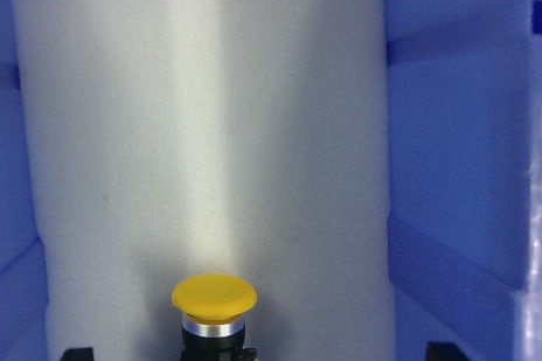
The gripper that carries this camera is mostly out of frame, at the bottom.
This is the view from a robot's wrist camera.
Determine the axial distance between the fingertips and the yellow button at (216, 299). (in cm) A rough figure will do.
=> 8 centimetres
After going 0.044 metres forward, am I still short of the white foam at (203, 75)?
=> yes
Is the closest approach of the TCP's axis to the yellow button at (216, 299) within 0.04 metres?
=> yes
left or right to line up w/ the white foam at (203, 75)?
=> left
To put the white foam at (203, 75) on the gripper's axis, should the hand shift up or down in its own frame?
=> up
